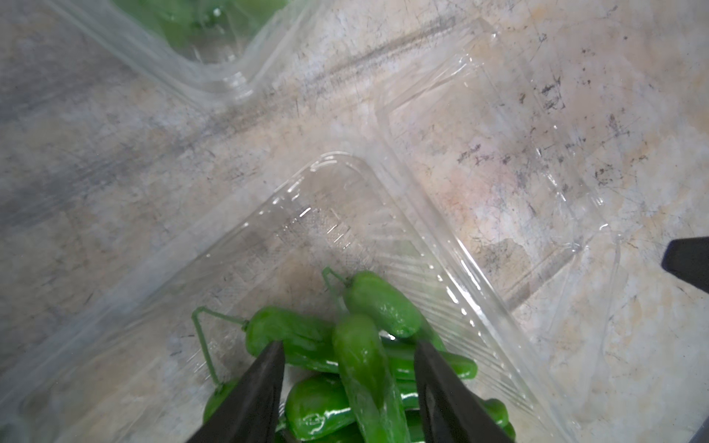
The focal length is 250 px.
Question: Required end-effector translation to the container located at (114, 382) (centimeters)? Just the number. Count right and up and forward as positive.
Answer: -11, -2, 1

